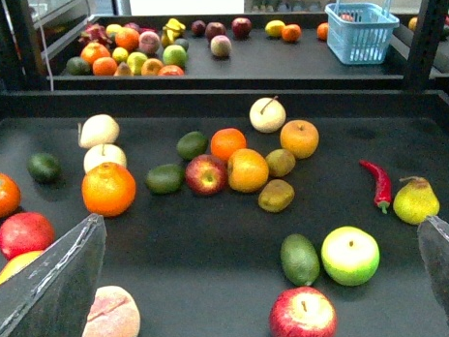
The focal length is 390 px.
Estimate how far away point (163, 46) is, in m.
1.69
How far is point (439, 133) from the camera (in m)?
0.96
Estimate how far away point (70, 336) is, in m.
0.08
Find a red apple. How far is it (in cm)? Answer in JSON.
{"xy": [303, 322], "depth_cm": 45.4}
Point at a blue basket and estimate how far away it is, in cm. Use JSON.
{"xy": [362, 32], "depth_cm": 137.2}
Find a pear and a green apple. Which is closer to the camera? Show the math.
Pear: at (417, 201), depth ≈ 67.4 cm
Green apple: at (349, 255), depth ≈ 55.9 cm
Compare the depths: 55.9 < 67.4
Answer: green apple
